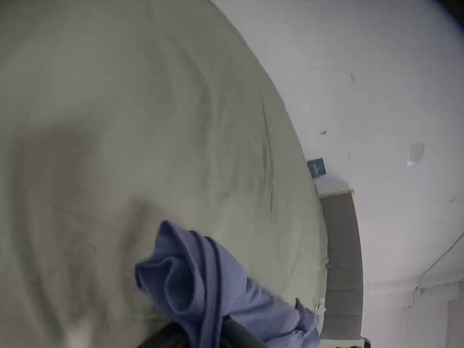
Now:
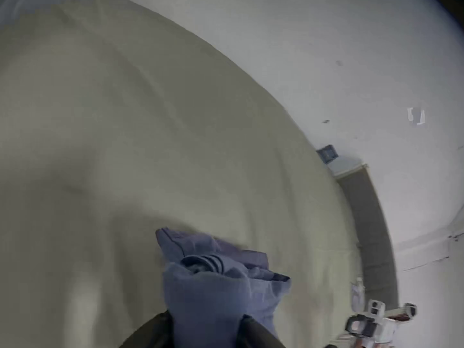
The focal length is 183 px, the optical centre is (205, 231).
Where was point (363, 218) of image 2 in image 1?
[338, 241]
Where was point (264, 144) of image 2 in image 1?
[243, 86]
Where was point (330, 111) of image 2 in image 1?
[330, 123]
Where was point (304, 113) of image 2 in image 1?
[303, 116]
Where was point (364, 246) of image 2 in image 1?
[333, 269]
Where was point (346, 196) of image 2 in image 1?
[324, 216]
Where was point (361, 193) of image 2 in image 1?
[341, 216]
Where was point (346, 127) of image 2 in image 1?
[342, 145]
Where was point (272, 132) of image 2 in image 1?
[259, 93]
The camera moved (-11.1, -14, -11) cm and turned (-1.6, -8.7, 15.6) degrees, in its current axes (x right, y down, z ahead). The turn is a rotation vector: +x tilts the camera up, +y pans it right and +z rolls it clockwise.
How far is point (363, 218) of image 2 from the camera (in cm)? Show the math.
Match in image 1: (338, 241)
Lens distortion: too large to triangulate
Depth by eye ≈ 105.1 cm
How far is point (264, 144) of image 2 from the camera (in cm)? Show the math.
Match in image 1: (243, 86)
Lens distortion: too large to triangulate
Depth by eye ≈ 42.5 cm
